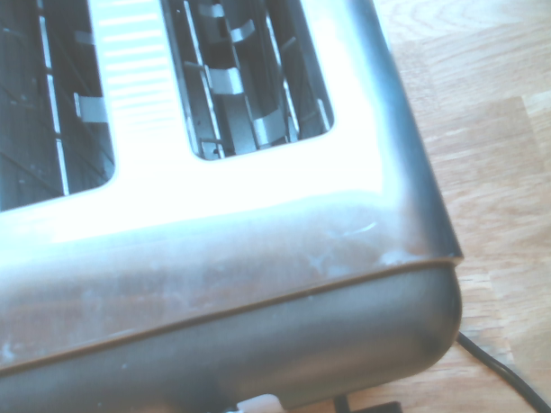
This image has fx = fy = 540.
The depth of the toaster seen at (217, 196) is 0.135 m.
The photo places pixel (52, 266) at a depth of 0.131 m.
The depth of pixel (14, 341) is 0.127 m.
Comparing pixel (245, 100) and pixel (26, 153), the more distant object is pixel (245, 100).
In camera coordinates, pixel (40, 330) has a depth of 0.127 m.
The toaster seen at (217, 196) lies at a distance from pixel (52, 266) of about 0.042 m.
